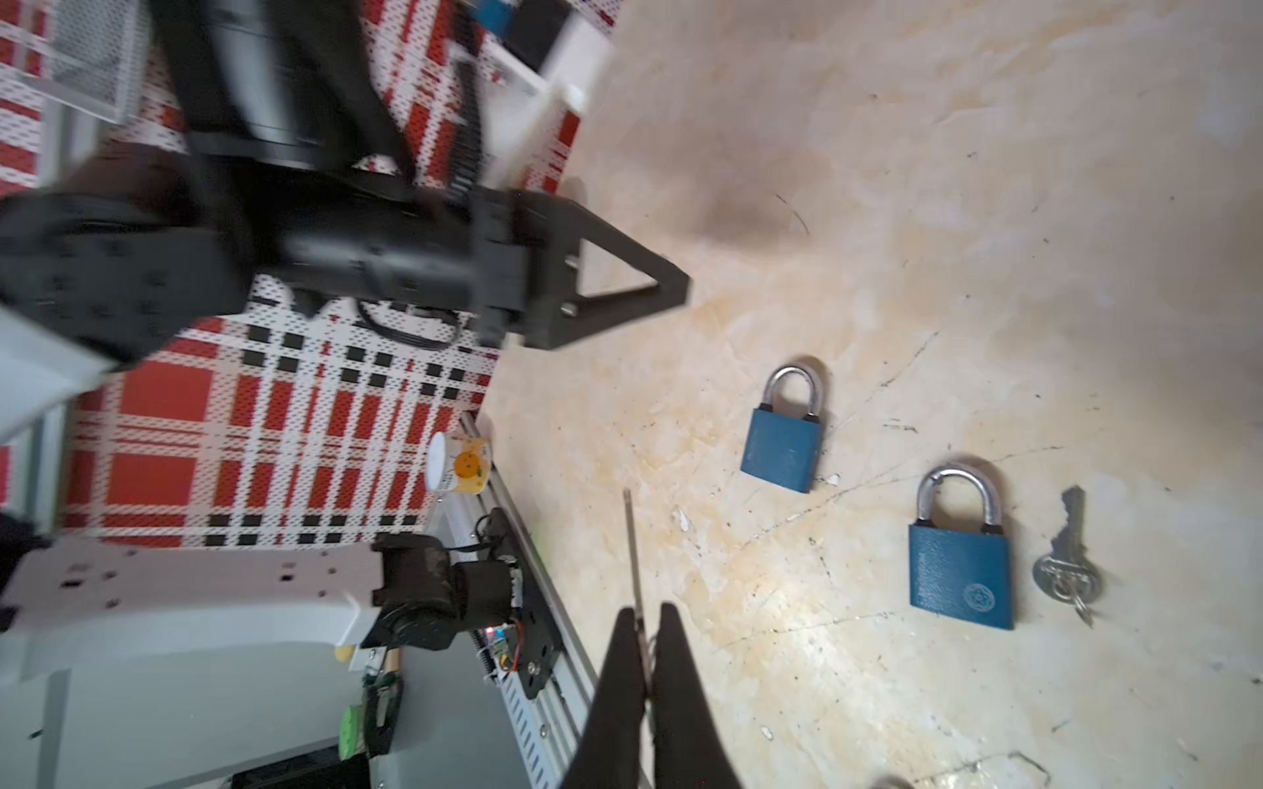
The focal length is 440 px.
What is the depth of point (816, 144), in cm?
29.7
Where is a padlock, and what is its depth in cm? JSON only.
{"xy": [958, 563], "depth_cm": 19.1}
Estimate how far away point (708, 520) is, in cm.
31.3
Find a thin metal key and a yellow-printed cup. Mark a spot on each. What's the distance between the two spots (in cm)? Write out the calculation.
Thin metal key: at (1067, 576), depth ≈ 17.4 cm
Yellow-printed cup: at (458, 458), depth ≈ 57.2 cm
Difference across the image ≈ 40.4 cm
Depth difference = 57.2 - 17.4 = 39.8 cm
Total distance = √(difference across the image² + depth difference²) = √(40.4² + 39.8²) = 56.7 cm
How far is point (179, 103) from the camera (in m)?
0.16
